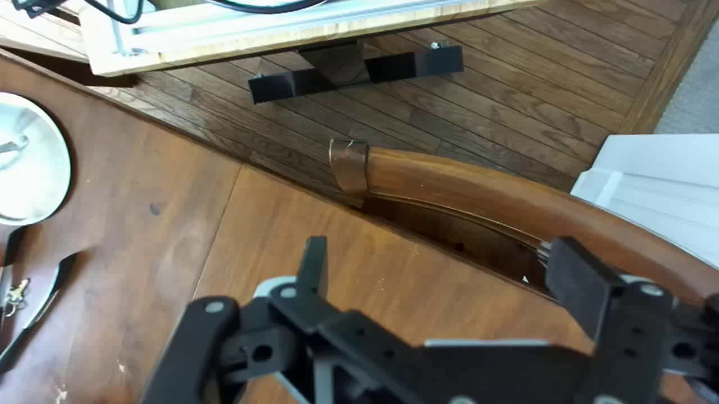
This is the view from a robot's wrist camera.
How far away from the viewer does the plank floor at (545, 85) sit? Measure in metres. -> 1.31 metres
Say how much deeper the surface at (432, 269) sits than the surface at (451, 383). Measure in metres. -> 0.51 metres
For this image, determine the depth of the surface at (50, 37). Measure in metres. -> 1.39 metres
For this image, determine the depth of the surface at (403, 39). Measure in metres. -> 1.30 metres
Camera-wise, the surface at (21, 339) or the surface at (691, 33), which is closer? -> the surface at (21, 339)
